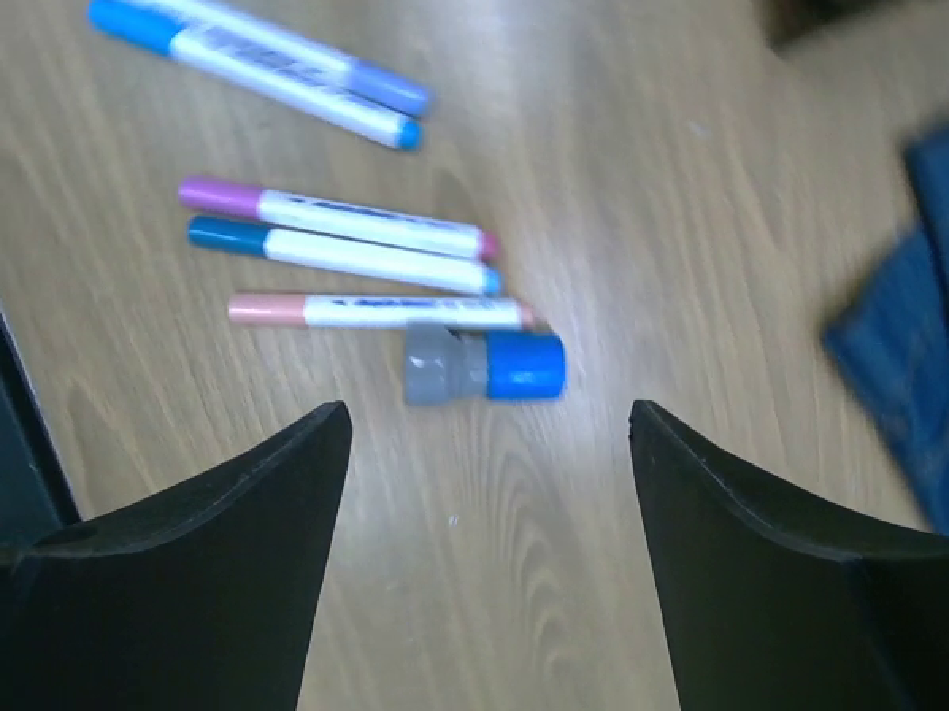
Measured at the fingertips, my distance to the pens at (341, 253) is 12.5 cm.
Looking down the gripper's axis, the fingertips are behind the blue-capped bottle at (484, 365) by 6.6 cm.
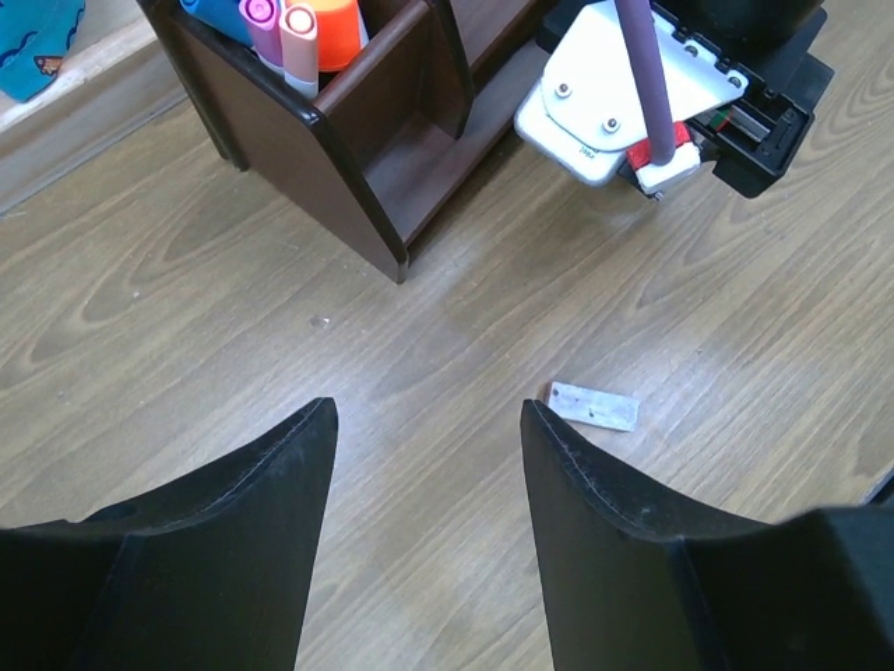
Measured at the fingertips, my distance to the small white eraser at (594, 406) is 19.9 cm.
